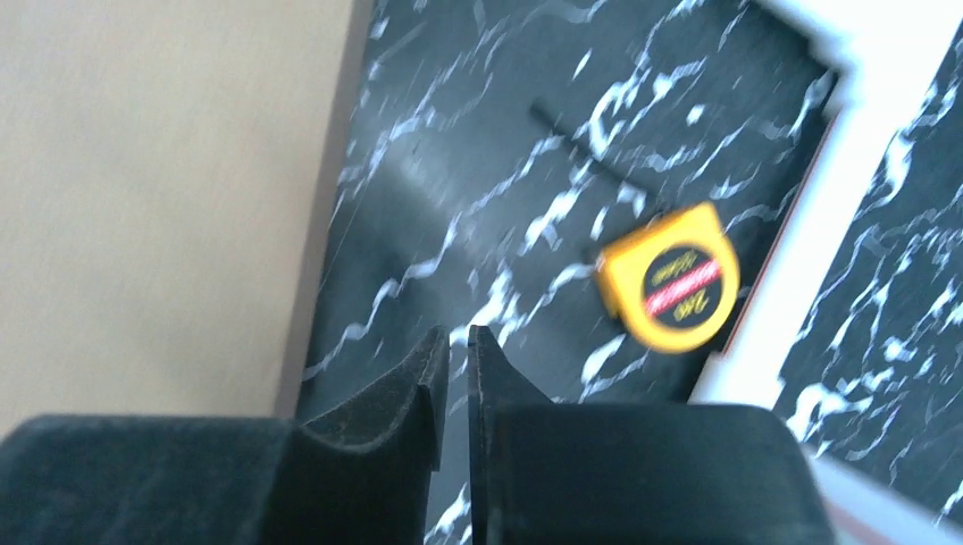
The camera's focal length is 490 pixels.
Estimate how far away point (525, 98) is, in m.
0.209
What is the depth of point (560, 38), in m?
0.208
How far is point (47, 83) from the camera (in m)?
0.173
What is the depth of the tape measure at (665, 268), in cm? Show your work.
Actual size ≈ 5.9 cm
Edges: (645, 227), (702, 344)
Apparent size = √((702 − 645)² + (344 − 227)²) = 130 px
Distance = focal length × actual size ÷ apparent size = 490 × 5.9 ÷ 130 = 22.2 cm
